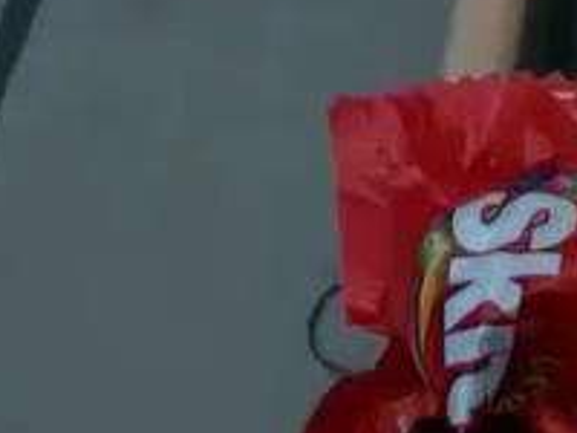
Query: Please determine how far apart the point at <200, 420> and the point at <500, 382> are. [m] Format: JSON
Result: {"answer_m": 1.081}
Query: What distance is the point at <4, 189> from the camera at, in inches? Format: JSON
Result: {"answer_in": 56.0}
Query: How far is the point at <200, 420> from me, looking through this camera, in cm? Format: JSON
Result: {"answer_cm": 114.7}
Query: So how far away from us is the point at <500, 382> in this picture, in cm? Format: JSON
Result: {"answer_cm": 10.0}
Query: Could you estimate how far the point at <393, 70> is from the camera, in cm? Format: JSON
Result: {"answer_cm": 126.2}
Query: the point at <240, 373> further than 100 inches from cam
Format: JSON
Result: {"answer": false}
